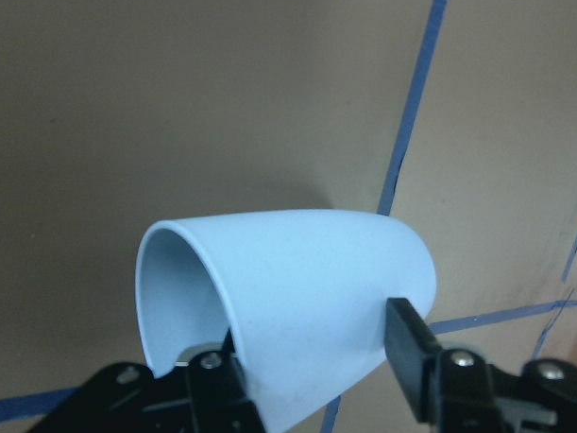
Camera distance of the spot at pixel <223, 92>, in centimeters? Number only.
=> 17.1
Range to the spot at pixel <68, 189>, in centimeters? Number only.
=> 15.3
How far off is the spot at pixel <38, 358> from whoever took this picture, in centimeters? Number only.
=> 16.6
